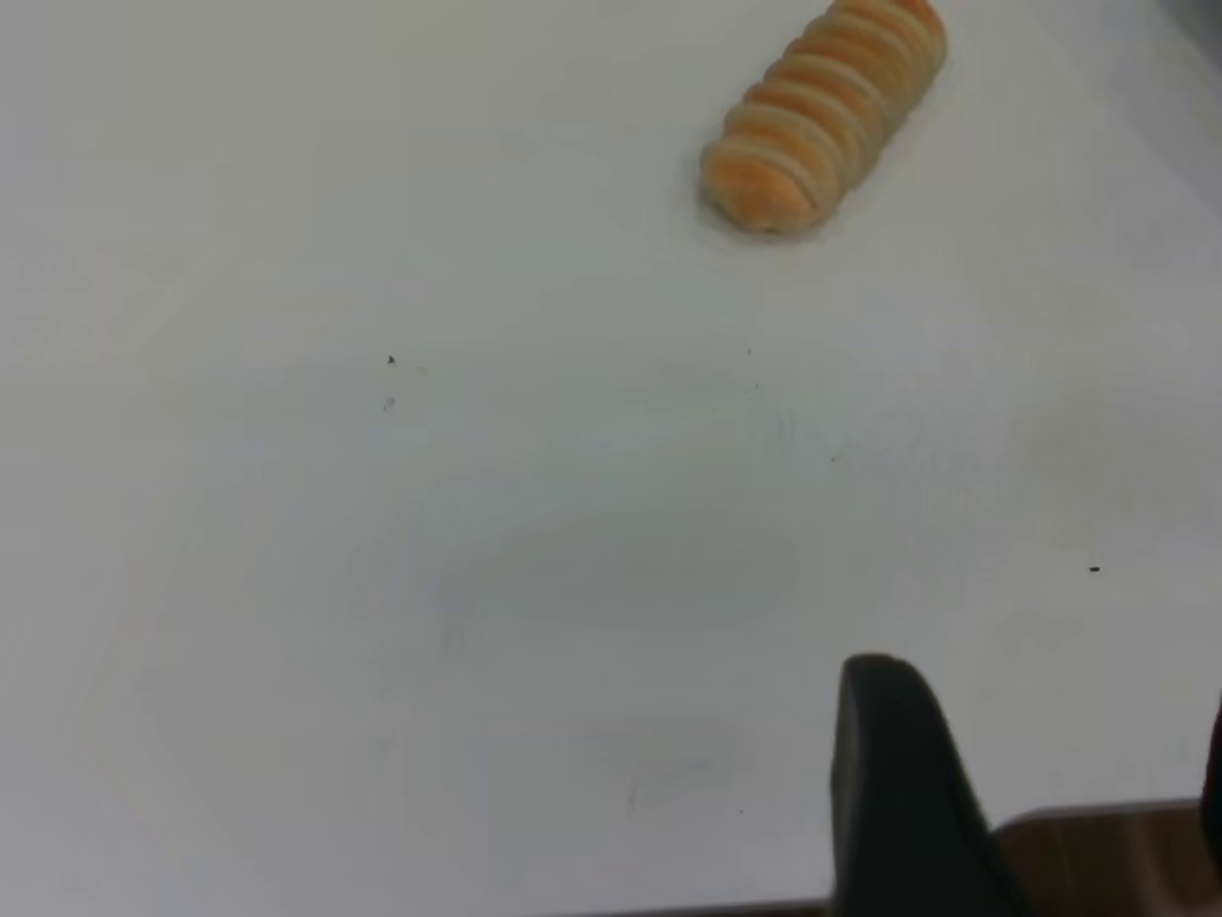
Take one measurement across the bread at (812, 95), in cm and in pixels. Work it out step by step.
True span: about 6.1 cm
Edge pixels: (776, 63), (877, 154)
Apparent span = sqrt((877 - 776)^2 + (154 - 63)^2) = 136 px
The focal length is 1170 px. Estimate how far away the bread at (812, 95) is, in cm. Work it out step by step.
Depth = focal length * true span / apparent span = 1170 * 6.1 / 136 = 52.5 cm
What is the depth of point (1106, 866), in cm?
41.0
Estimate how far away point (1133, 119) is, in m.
0.562
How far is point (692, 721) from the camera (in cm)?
43.5
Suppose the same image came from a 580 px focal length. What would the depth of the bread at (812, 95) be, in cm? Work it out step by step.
Depth = focal length * true span / apparent span = 580 * 6.1 / 136 = 26.0 cm
